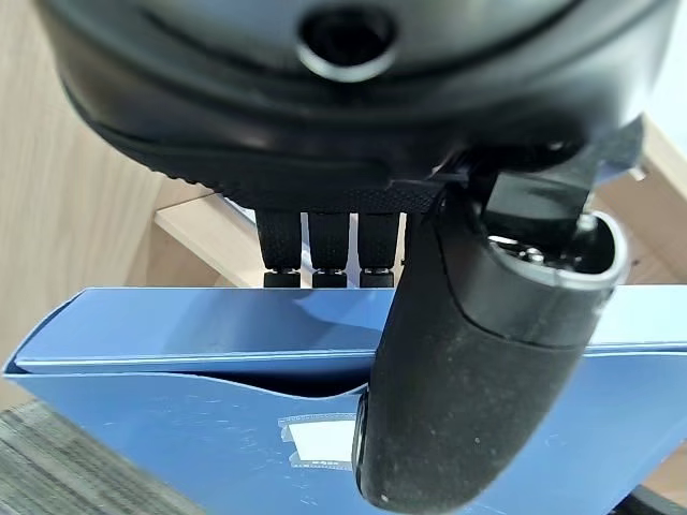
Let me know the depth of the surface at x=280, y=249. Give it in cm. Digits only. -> 14.5
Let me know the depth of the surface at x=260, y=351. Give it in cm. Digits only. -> 10.3
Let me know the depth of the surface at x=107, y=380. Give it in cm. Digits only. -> 10.5
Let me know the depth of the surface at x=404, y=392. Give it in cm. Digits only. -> 7.3
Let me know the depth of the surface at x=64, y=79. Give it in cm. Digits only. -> 5.2
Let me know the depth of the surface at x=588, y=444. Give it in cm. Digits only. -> 14.4
